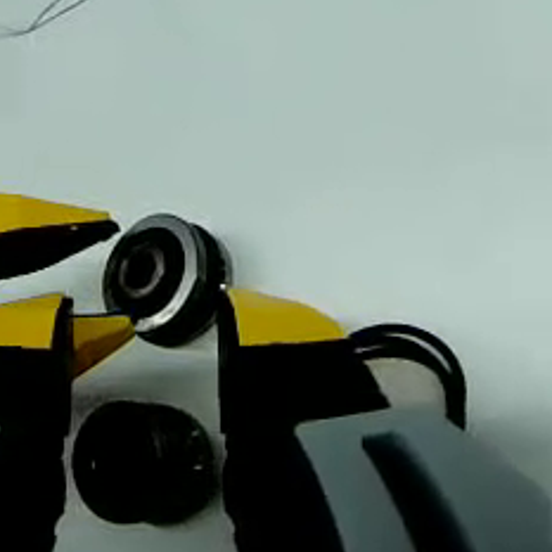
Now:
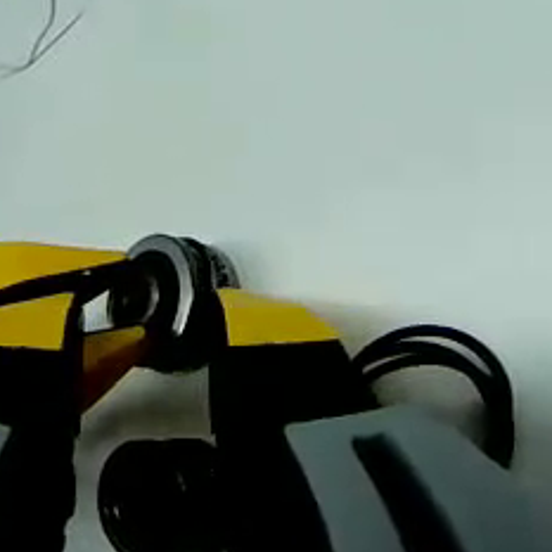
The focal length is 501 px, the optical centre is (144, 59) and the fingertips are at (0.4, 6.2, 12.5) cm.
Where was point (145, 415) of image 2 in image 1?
[126, 379]
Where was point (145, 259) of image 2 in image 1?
[151, 234]
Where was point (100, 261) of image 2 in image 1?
[87, 218]
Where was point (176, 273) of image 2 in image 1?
[182, 250]
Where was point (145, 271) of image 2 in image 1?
[151, 245]
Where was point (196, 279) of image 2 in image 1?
[202, 261]
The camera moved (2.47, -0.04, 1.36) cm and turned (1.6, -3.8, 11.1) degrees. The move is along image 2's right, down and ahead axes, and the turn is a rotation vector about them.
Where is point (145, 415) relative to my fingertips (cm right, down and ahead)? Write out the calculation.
In image 1: (126, 379)
Lens distortion: too large to triangulate
Depth by eye ≈ 13.6 cm
Right of the camera ≈ 0.0 cm
Down from the camera ≈ 11.8 cm
Offset = (right, down, depth) − fingertips = (0.0, 11.8, 13.6) − (0.4, 6.2, 12.5) = (-0.4, 5.6, 1.1) cm
Between the fingers? no
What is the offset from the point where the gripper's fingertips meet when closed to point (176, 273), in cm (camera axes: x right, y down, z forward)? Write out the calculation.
In image 1: (182, 250)
Lens distortion: large, but it has little effect on this depth
With the camera's turn undone = (182, 250) rotated by (-1.6, 3.8, -11.1) degrees = (254, 254)
Disparity in x = 254 − 176 = 78 px
Pixels from centre = 254 − 144 = 110 px
Depth = (focal length × move right − pixels from centre × move ahead) / disparity = (501 × 2.47 − 110 × 1.36) / 78 = (1237.47 − 149.6) / 78 = 1087.87 / 78 = 13.9 cm
Right of the camera ≈ 1.0 cm
Down from the camera ≈ 6.4 cm
Offset = (right, down, depth) − fingertips = (1.0, 6.4, 13.9) − (0.4, 6.2, 12.5) = (0.6, 0.2, 1.4) cm
Between the fingers? maybe
